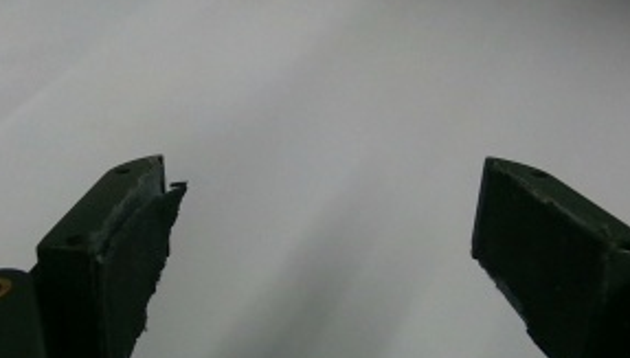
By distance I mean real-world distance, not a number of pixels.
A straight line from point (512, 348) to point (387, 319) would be four centimetres long.
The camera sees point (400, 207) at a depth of nineteen centimetres.
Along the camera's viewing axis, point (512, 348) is seventeen centimetres out.
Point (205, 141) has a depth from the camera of twenty centimetres.
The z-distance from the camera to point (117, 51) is twenty-one centimetres.
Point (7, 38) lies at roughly twenty-one centimetres from the camera.
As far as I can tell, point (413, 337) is seventeen centimetres from the camera.
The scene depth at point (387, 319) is seventeen centimetres.
